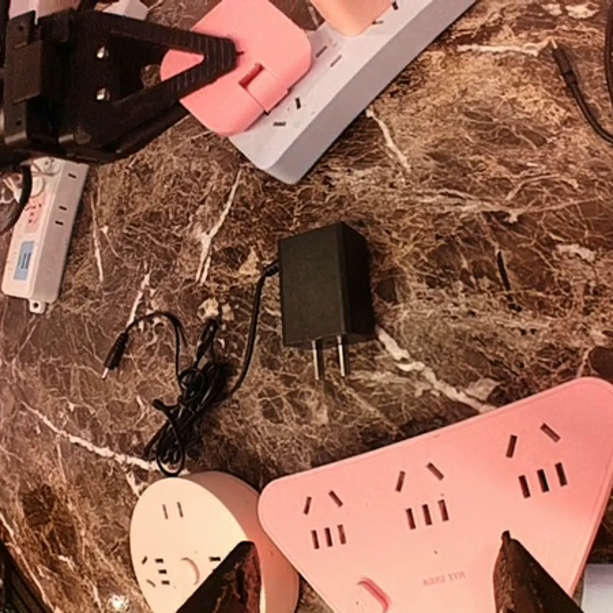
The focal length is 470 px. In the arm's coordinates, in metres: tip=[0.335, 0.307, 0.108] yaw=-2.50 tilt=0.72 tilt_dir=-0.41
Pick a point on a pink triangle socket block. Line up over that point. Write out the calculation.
Pink triangle socket block: pixel (393, 530)
Where the gripper would land: (450, 507)
Gap right in the picture ≈ -0.021 m
Gap up in the picture ≈ -0.010 m
Picture right, in the arm's axes = (cos(yaw), sin(yaw)) = (cos(-2.50), sin(-2.50)) = (-0.801, -0.598)
Picture up, in the arm's axes = (-sin(yaw), cos(yaw)) = (0.598, -0.801)
Move = gap right · picture right + gap up · picture up = -0.021 · (-0.801, -0.598) + (-0.010) · (0.598, -0.801) = (0.011, 0.021) m
Target = tip + move = (0.335, 0.307) + (0.011, 0.021) = (0.346, 0.328) m
Length of the move = √(0.011² + 0.021²) = 0.024 m
Lined up before moving (within 0.02 m)? 0.024 ≥ 0.02, so no
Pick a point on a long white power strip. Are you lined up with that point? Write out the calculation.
Long white power strip: pixel (356, 67)
Where the gripper would land: (450, 507)
Gap right in the picture ≈ -0.038 m
Gap up in the picture ≈ 0.190 m
Picture right, in the arm's axes = (cos(yaw), sin(yaw)) = (cos(-2.50), sin(-2.50)) = (-0.801, -0.598)
Picture up, in the arm's axes = (-sin(yaw), cos(yaw)) = (0.598, -0.801)
Move = gap right · picture right + gap up · picture up = -0.038 · (-0.801, -0.598) + 0.190 · (0.598, -0.801) = (0.144, -0.129) m
Target = tip + move = (0.335, 0.307) + (0.144, -0.129) = (0.479, 0.178) m
Length of the move = √(0.144² + (-0.129)²) = 0.193 m
Lined up (within 0.02 m)? 0.193 ≥ 0.02, so no
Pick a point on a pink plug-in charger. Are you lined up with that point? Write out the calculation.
Pink plug-in charger: pixel (274, 48)
Where the gripper would land: (450, 507)
Gap right in the picture ≈ -0.069 m
Gap up in the picture ≈ 0.196 m
Picture right, in the arm's axes = (cos(yaw), sin(yaw)) = (cos(-2.50), sin(-2.50)) = (-0.801, -0.598)
Picture up, in the arm's axes = (-sin(yaw), cos(yaw)) = (0.598, -0.801)
Move = gap right · picture right + gap up · picture up = -0.069 · (-0.801, -0.598) + 0.196 · (0.598, -0.801) = (0.172, -0.116) m
Target = tip + move = (0.335, 0.307) + (0.172, -0.116) = (0.507, 0.191) m
Length of the move = √(0.172² + (-0.116)²) = 0.207 m
Lined up (within 0.02 m)? 0.207 ≥ 0.02, so no
